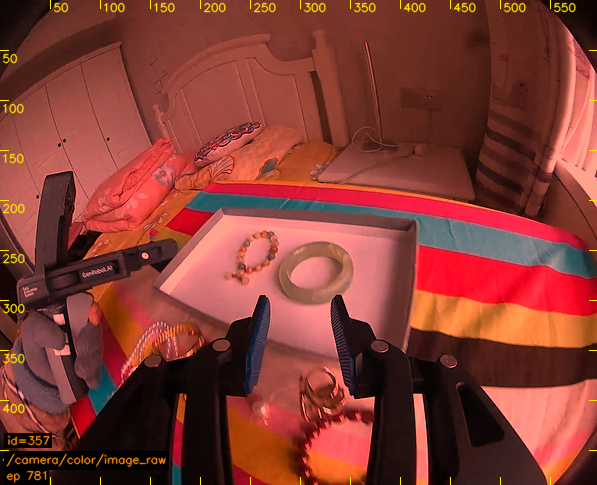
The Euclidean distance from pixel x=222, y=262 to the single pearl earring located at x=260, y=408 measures 203 millimetres.
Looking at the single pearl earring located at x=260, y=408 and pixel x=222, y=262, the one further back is pixel x=222, y=262.
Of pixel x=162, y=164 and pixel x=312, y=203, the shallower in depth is pixel x=312, y=203.
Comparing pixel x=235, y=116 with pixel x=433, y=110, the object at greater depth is pixel x=235, y=116.
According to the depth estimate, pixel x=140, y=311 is 268 millimetres from the camera.
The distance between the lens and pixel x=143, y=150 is 1754 millimetres.
